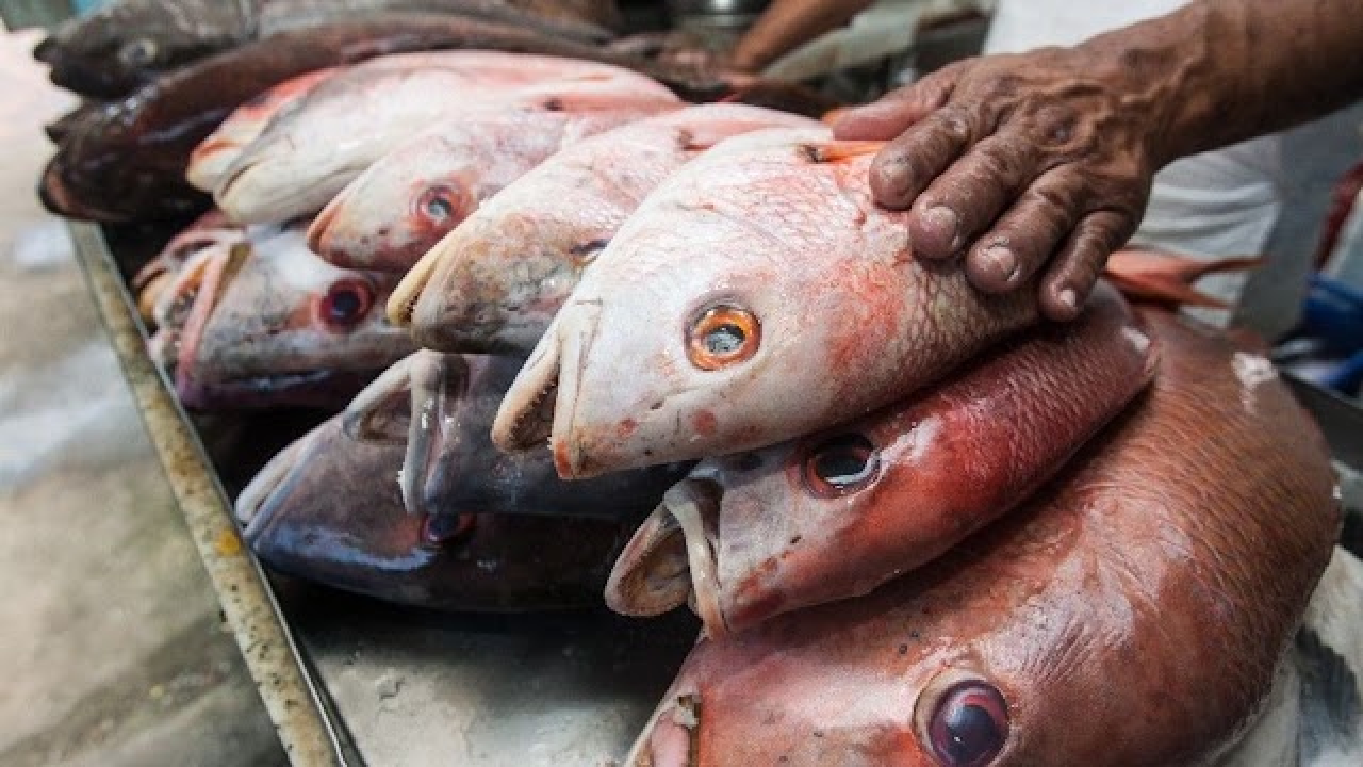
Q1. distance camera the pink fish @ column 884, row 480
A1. Around 43.3 cm

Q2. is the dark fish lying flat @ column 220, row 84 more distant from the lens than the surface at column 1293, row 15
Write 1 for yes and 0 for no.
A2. 1

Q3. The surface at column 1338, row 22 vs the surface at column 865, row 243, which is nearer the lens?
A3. The surface at column 865, row 243

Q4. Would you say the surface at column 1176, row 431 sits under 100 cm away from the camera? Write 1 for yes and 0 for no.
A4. 1

